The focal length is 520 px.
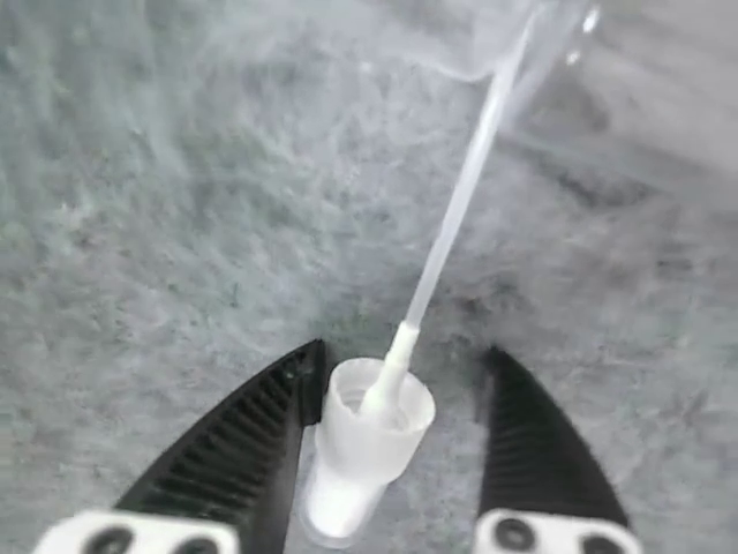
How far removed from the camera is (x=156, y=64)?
0.351 feet

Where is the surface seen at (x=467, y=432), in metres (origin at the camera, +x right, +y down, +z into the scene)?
(0.026, 0.041, 0.136)

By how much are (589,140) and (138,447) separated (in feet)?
0.448

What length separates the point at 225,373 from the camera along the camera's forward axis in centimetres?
13.4

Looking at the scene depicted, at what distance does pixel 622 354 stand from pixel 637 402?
0.014 m

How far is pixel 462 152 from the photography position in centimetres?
11.0

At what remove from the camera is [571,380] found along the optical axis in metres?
0.128

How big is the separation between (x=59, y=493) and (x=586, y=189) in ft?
0.538

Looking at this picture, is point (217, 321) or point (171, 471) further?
point (217, 321)

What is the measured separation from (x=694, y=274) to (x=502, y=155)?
5.1 centimetres

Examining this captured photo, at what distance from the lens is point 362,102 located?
4.23 inches

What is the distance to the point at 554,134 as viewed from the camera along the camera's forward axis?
10.7 cm

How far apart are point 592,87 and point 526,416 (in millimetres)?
65

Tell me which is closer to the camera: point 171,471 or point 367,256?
point 171,471

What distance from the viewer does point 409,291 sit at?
122mm

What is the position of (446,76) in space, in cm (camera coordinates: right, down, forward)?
(1.6, -3.9, 10.4)

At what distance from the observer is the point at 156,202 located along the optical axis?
0.387 feet

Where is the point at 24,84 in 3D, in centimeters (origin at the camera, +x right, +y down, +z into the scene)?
(-7.1, -4.0, 11.0)

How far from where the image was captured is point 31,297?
129 mm

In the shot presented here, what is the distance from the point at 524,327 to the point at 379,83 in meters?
0.064
